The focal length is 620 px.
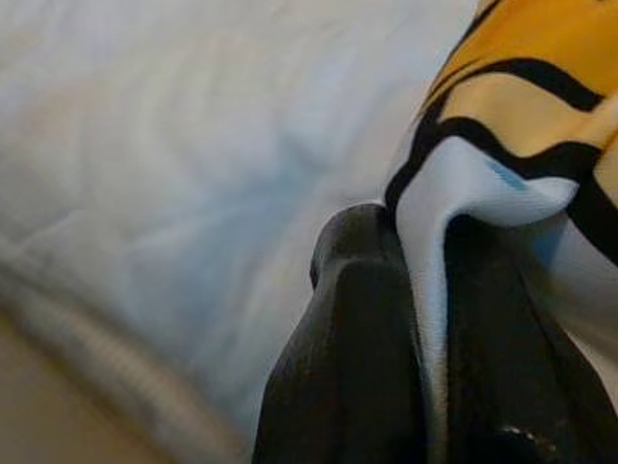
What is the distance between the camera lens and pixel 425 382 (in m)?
0.07

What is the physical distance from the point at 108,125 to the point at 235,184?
91 millimetres

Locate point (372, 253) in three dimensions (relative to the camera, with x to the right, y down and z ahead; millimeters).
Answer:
(8, 3, 76)

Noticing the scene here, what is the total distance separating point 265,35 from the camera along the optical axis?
327mm

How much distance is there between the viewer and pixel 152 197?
0.30 m

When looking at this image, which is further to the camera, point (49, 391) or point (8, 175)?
point (49, 391)

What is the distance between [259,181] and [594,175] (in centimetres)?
20.9

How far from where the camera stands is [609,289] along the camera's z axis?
7.5 centimetres

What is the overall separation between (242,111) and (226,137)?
1.6 centimetres

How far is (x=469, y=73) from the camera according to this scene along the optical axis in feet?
0.28

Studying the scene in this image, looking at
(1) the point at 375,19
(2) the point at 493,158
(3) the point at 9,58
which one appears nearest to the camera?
(2) the point at 493,158

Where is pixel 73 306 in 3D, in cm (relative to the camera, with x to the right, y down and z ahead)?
(-12.0, 3.8, 33.1)

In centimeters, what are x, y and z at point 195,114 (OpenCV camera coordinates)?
(-5.6, -5.8, 30.7)

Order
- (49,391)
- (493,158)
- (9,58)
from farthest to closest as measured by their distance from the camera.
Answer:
(49,391), (9,58), (493,158)

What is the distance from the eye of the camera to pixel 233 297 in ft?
0.87

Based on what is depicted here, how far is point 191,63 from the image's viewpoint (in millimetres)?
329

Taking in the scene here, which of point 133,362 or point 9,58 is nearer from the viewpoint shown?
point 133,362

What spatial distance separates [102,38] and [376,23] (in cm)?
16.5

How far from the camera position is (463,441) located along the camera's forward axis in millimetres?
61

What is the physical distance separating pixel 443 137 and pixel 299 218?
18.5 cm

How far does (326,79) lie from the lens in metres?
0.29

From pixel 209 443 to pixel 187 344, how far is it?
0.06 meters

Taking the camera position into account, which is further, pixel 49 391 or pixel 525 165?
pixel 49 391
